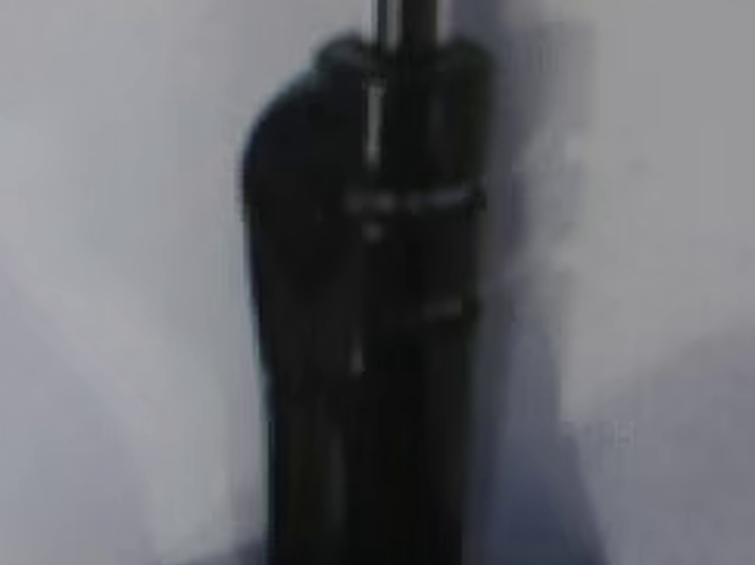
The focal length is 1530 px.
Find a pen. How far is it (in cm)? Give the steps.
Position in the image: (379, 401)
Opposite edges: (270, 500), (463, 512)
Size in pixels = sqrt((463 - 270)^2 + (512 - 500)^2) = 193 px
Real size ≈ 1.3 cm
Distance = focal length * real size / size in pixels = 1530 * 1.3 / 193 = 10.3 cm
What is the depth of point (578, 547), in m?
0.11
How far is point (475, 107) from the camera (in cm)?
9.3
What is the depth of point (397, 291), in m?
0.10
